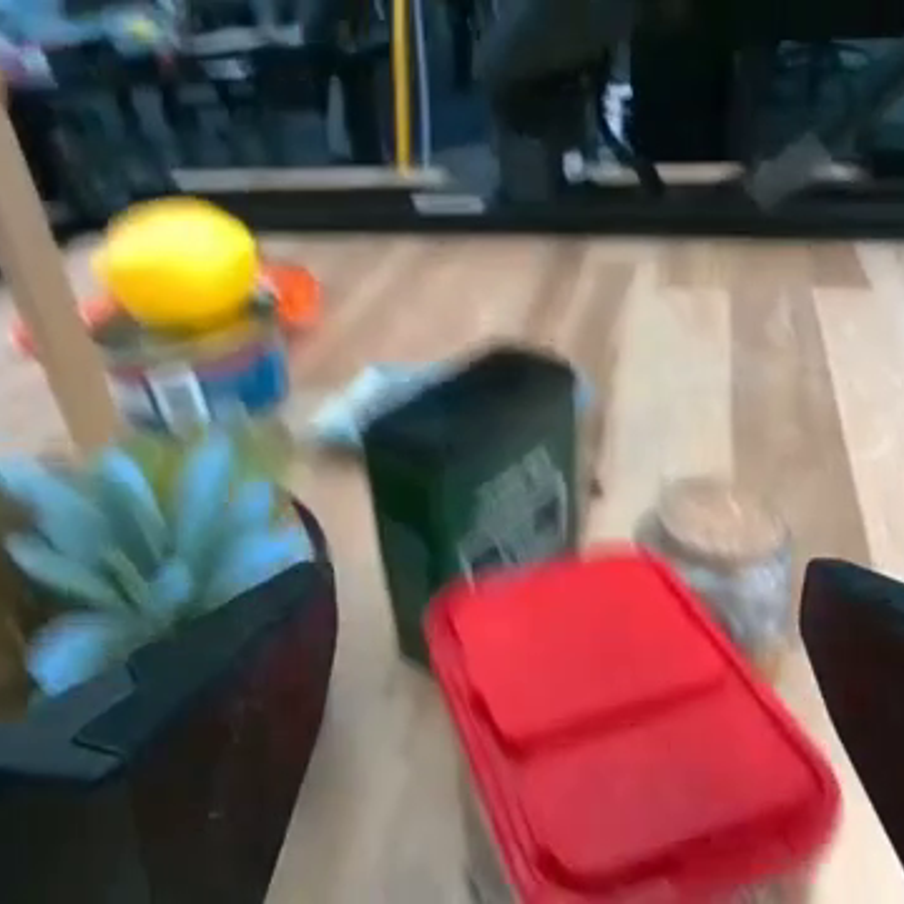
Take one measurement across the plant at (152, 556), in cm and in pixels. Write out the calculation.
True span ~ 4.7 cm
Opposite edges: (31, 579), (303, 529)
Span in pixels = sqrt((303 - 31)**2 + (579 - 529)**2) = 277 px
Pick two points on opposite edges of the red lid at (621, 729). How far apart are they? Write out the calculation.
True span ~ 4.7 cm
Opposite edges: (474, 782), (761, 680)
Span in pixels = sqrt((761 - 474)**2 + (782 - 680)**2) = 305 px
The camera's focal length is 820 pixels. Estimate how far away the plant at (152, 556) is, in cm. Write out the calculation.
Depth = focal length * true span / span in pixels = 820 * 4.7 / 277 = 13.9 cm
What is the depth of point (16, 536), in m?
0.14
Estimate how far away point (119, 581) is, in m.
0.14
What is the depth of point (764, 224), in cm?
53.9
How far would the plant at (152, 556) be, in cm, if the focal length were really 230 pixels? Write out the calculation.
Depth = focal length * true span / span in pixels = 230 * 4.7 / 277 = 3.9 cm
